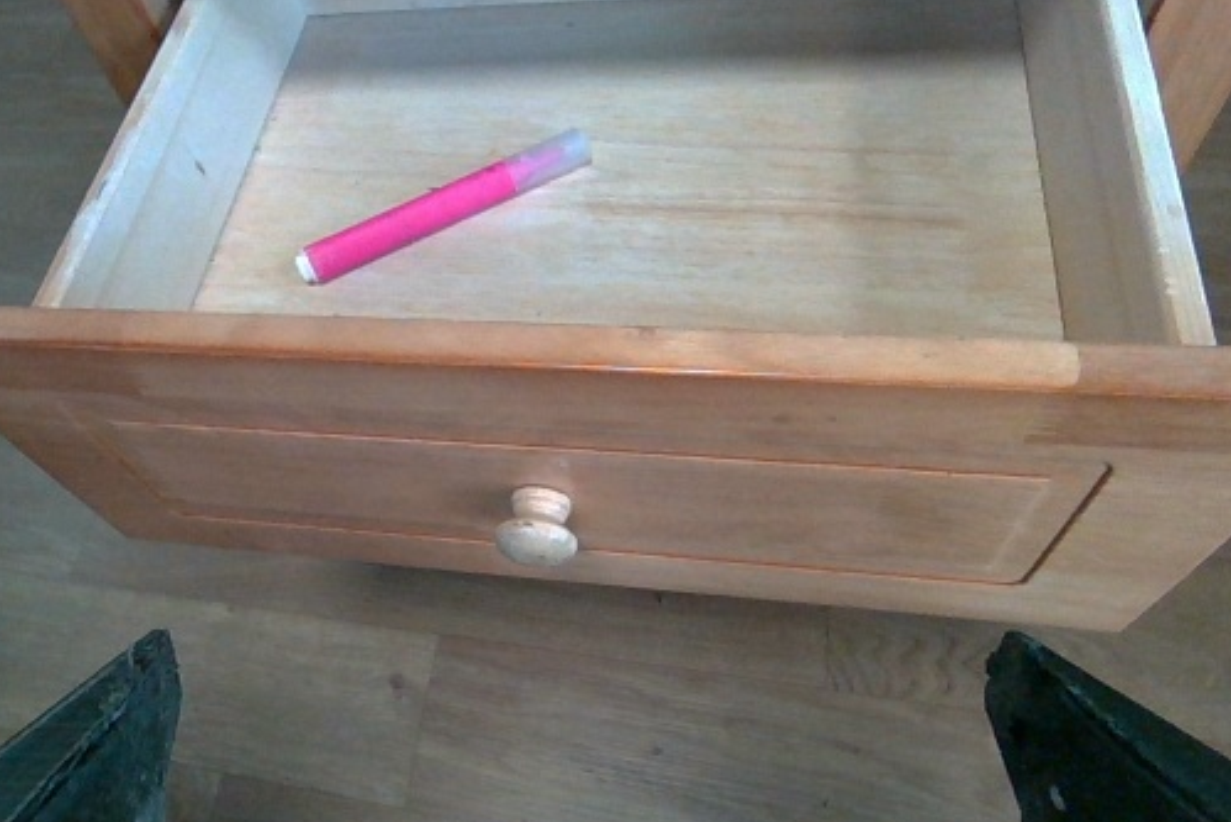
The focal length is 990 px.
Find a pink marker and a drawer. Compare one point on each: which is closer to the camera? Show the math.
Pink marker: pixel (432, 211), depth: about 40.8 cm
Drawer: pixel (531, 354), depth: about 23.7 cm
Comparison: 23.7 < 40.8
Answer: drawer
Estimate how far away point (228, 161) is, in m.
0.436
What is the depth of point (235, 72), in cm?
43.6
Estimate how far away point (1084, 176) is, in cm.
32.4
